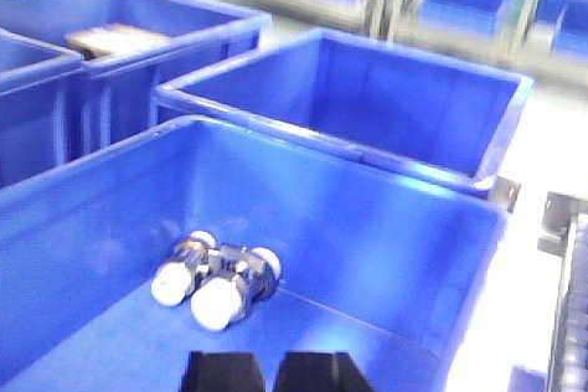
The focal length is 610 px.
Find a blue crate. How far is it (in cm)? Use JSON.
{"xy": [431, 117], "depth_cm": 95.4}
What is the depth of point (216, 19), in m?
1.040
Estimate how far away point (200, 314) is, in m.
0.571
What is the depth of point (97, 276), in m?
0.542
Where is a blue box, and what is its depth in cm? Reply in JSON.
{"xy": [47, 390], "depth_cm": 48.3}
